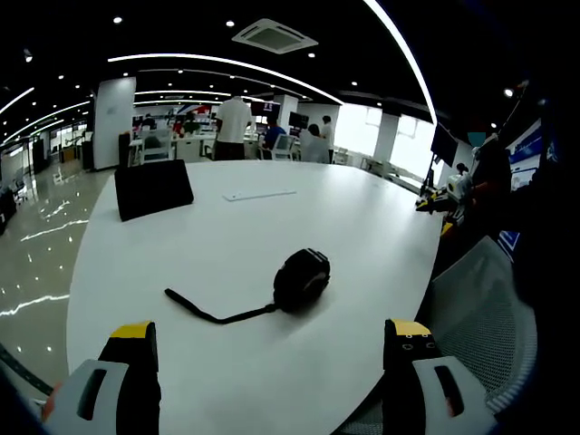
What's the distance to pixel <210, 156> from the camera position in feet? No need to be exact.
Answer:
11 feet
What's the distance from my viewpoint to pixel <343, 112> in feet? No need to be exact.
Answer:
19 feet
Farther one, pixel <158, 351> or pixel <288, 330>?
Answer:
pixel <288, 330>
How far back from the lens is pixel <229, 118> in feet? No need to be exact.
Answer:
8 feet
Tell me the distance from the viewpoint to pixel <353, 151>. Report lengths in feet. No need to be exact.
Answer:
19 feet
